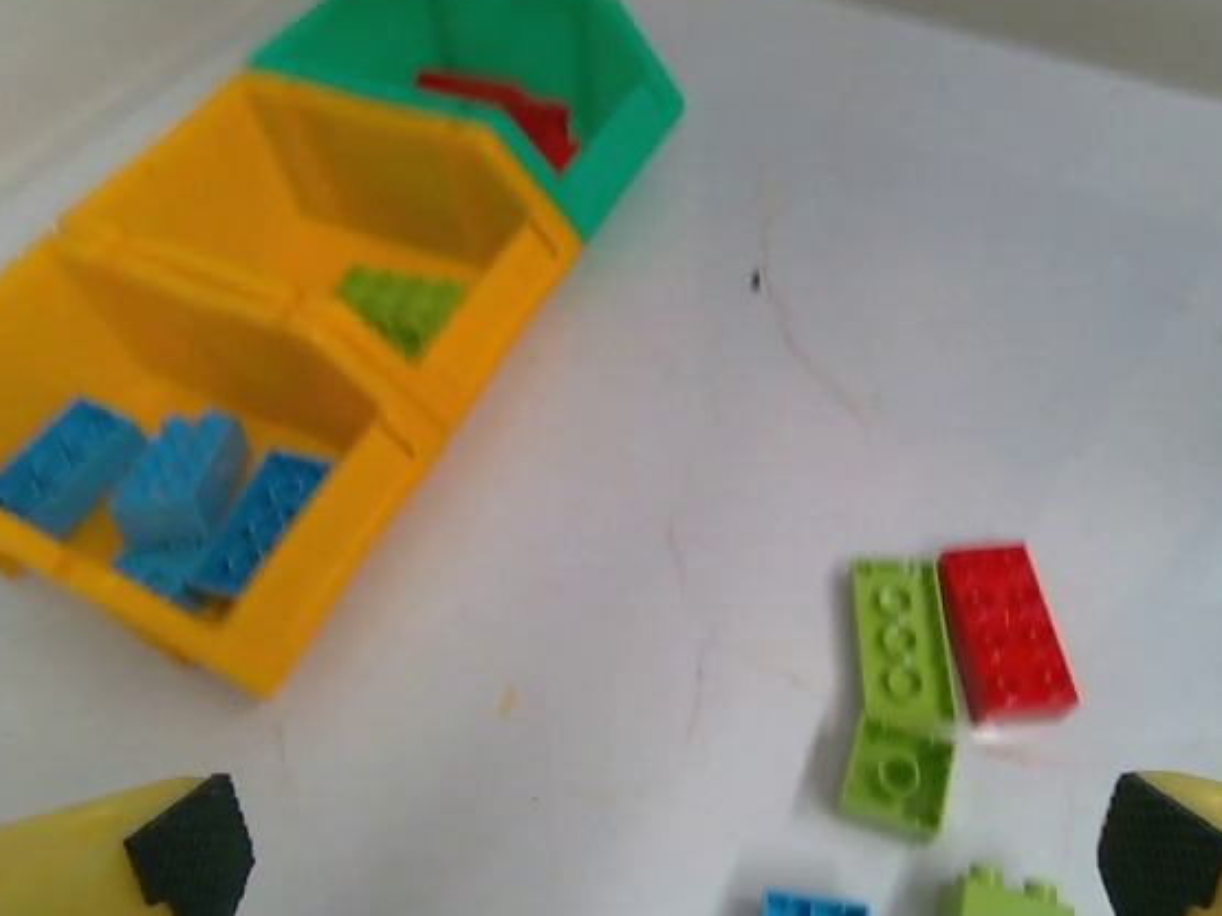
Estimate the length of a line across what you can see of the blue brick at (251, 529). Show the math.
True size ≈ 6.4 cm
Opposite edges: (207, 594), (302, 456)
Size in the image = √((302 − 207)² + (594 − 456)²) = 168 px
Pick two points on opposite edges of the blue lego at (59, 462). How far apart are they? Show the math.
True size ≈ 3.6 cm
Opposite edges: (36, 439), (98, 501)
Size in the image = √((98 − 36)² + (501 − 439)²) = 88 px
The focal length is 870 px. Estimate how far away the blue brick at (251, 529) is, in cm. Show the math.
Depth = focal length × true size ÷ size in the image = 870 × 6.4 ÷ 168 = 33.1 cm
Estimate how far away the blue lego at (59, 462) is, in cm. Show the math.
Depth = focal length × true size ÷ size in the image = 870 × 3.6 ÷ 88 = 35.6 cm
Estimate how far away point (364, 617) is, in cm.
33.8
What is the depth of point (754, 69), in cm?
53.0
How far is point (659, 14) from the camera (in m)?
0.568
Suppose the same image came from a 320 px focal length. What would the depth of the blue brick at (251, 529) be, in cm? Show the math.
Depth = focal length × true size ÷ size in the image = 320 × 6.4 ÷ 168 = 12.2 cm
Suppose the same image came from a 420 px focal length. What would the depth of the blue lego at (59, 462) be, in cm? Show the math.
Depth = focal length × true size ÷ size in the image = 420 × 3.6 ÷ 88 = 17.2 cm
